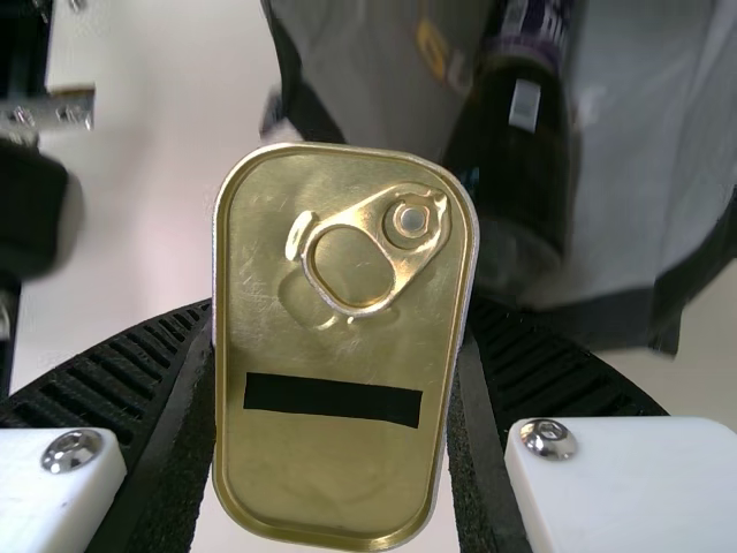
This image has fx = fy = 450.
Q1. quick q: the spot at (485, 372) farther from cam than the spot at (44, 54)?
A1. No.

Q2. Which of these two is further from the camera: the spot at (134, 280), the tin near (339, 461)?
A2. The spot at (134, 280).

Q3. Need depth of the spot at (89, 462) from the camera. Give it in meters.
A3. Approximately 0.060 m.

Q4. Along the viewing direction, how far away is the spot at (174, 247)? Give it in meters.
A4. Approximately 0.300 m.

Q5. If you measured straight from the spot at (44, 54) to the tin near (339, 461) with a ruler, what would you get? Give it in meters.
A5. Approximately 0.414 m.

